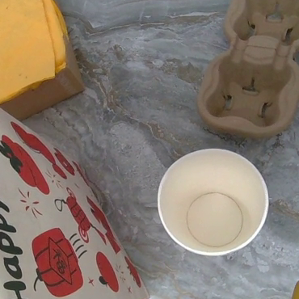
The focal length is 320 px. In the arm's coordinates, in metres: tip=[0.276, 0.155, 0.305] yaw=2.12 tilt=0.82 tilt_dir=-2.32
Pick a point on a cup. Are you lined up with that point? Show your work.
Cup: pixel (213, 202)
Spot straight below the gripper: (208, 291)
Gap right in the image ≈ 0.016 m
Gap up in the image ≈ 0.096 m
Image right, in the arm's axes = (cos(yaw), sin(yaw)) = (cos(2.12), sin(2.12)) = (-0.522, 0.853)
Image up, in the arm's axes = (-sin(yaw), cos(yaw)) = (-0.853, -0.522)
Move = gap right × image right + gap up × image up = 0.016 × (-0.522, 0.853) + 0.096 × (-0.853, -0.522) = (-0.090, -0.036) m
Target = tip + move = (0.276, 0.155) + (-0.090, -0.036) = (0.186, 0.119) m
Distance to move = √((-0.090)² + (-0.036)²) = 0.097 m
Lined up (within 0.02 m)? 0.097 ≥ 0.02, so no
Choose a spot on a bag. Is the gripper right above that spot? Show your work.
Bag: pixel (27, 227)
Spot straight below the gripper: (208, 291)
Gap right in the image ≈ -0.088 m
Gap up in the image ≈ 0.040 m
Image right, in the arm's axes = (cos(yaw), sin(yaw)) = (cos(2.12), sin(2.12)) = (-0.522, 0.853)
Image up, in the arm's axes = (-sin(yaw), cos(yaw)) = (-0.853, -0.522)
Move = gap right × image right + gap up × image up = -0.088 × (-0.522, 0.853) + 0.040 × (-0.853, -0.522) = (0.012, -0.096) m
Target = tip + move = (0.276, 0.155) + (0.012, -0.096) = (0.288, 0.059) m
Distance to move = √(0.012² + (-0.096)²) = 0.097 m
Lined up (within 0.02 m)? 0.097 ≥ 0.02, so no
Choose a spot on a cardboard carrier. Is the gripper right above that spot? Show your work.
Cardboard carrier: pixel (262, 61)
Spot straight below the gripper: (208, 291)
Gap right in the image ≈ 0.087 m
Gap up in the image ≈ 0.250 m
Image right, in the arm's axes = (cos(yaw), sin(yaw)) = (cos(2.12), sin(2.12)) = (-0.522, 0.853)
Image up, in the arm's axes = (-sin(yaw), cos(yaw)) = (-0.853, -0.522)
Move = gap right × image right + gap up × image up = 0.087 × (-0.522, 0.853) + 0.250 × (-0.853, -0.522) = (-0.259, -0.056) m
Target = tip + move = (0.276, 0.155) + (-0.259, -0.056) = (0.017, 0.099) m
Distance to move = √((-0.259)² + (-0.056)²) = 0.265 m
Lined up (within 0.02 m)? 0.265 ≥ 0.02, so no
